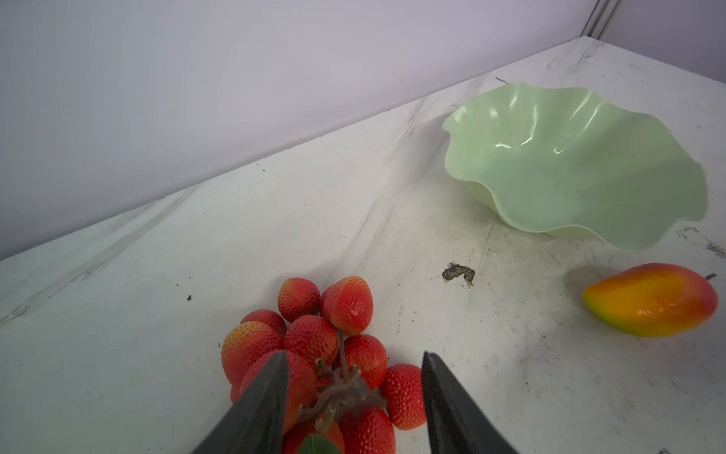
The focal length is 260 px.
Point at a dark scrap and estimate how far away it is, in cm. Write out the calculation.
Position in the image: (458, 273)
Opposite edges: (444, 270), (473, 277)
Size in pixels = √((473 − 444)² + (277 − 270)²) = 30 px
True size ≈ 2.8 cm
Depth = focal length × true size / size in pixels = 260 × 2.8 / 30 = 24.3 cm
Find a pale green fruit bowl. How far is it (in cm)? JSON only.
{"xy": [581, 157], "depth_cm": 30.8}
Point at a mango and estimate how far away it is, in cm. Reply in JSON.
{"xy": [652, 301], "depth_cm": 18.7}
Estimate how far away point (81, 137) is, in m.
0.293
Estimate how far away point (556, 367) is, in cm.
20.1
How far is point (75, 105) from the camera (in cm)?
27.3
